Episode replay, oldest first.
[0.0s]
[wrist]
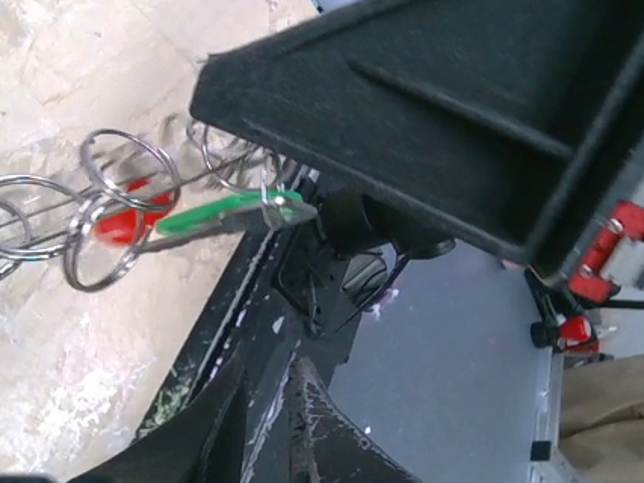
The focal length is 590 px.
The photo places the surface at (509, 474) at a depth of seventy-four centimetres.
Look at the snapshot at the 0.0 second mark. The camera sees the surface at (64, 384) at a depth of thirty-five centimetres.
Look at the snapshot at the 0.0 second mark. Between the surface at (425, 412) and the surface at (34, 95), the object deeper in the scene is the surface at (425, 412).
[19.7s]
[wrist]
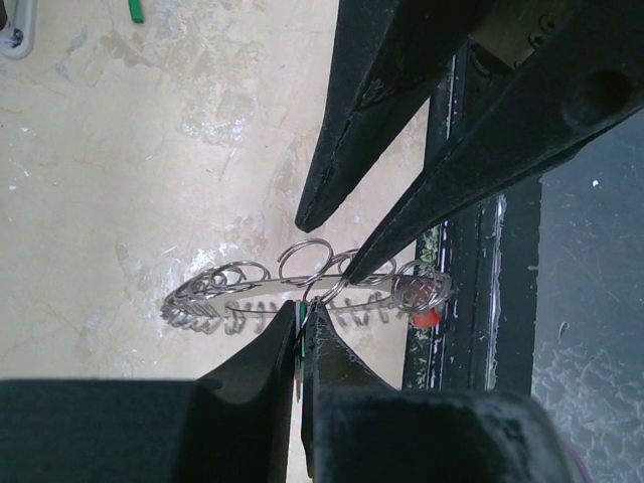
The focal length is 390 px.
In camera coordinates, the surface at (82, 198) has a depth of forty-five centimetres.
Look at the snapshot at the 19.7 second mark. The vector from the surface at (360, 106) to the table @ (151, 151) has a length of forty-four centimetres.
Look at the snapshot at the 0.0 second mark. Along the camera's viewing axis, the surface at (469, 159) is thirteen centimetres out.
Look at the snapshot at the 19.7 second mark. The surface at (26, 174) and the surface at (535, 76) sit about fifty-five centimetres from each other.
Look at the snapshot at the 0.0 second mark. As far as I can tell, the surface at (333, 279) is fifty-six centimetres from the camera.
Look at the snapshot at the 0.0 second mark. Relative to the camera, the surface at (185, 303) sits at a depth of forty-three centimetres.
